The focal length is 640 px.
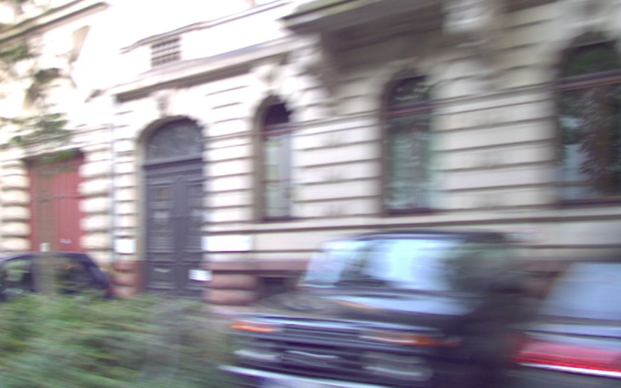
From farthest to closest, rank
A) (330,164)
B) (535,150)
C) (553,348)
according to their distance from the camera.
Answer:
1. (330,164)
2. (535,150)
3. (553,348)

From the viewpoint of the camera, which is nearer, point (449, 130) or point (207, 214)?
point (449, 130)

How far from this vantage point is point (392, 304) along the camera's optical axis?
476 centimetres

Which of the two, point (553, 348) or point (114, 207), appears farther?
point (114, 207)

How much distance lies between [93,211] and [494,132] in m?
8.71

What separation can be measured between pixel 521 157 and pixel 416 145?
70.0 inches

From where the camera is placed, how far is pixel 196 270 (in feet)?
41.8

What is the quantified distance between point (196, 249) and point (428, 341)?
9.16 metres

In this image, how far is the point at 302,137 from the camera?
11810 millimetres

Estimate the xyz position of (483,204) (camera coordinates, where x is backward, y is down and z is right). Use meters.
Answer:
(-9.55, 0.17, 2.47)

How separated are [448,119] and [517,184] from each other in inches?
75.8

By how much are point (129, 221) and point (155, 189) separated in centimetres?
87

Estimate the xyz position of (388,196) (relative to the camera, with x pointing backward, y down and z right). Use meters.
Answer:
(-10.72, 0.06, 1.27)

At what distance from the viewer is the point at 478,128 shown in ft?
31.8

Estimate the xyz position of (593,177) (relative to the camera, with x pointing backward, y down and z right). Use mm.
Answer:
(-9104, -187, 3772)

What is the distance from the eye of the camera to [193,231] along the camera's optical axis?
12.9m

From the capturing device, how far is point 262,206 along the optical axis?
39.3 feet

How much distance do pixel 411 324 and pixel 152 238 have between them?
1007cm

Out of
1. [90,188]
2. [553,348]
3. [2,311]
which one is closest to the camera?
[553,348]

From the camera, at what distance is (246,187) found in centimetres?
1181

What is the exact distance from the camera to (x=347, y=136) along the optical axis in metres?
10.7

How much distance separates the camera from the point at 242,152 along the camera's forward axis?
39.1ft
